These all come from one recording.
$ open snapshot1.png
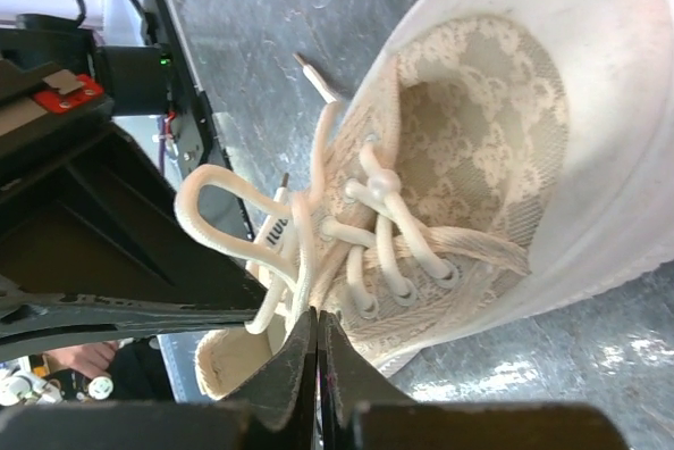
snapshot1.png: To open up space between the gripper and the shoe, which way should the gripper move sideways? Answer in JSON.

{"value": "left"}

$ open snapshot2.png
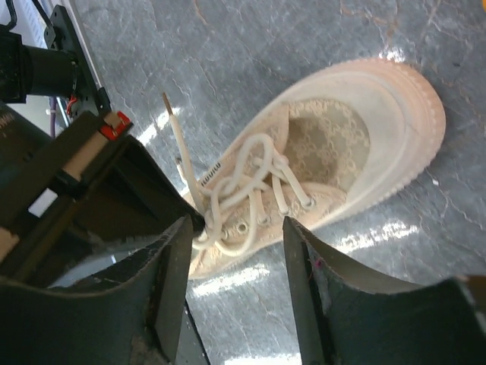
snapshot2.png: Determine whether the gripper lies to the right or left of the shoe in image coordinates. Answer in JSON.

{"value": "left"}

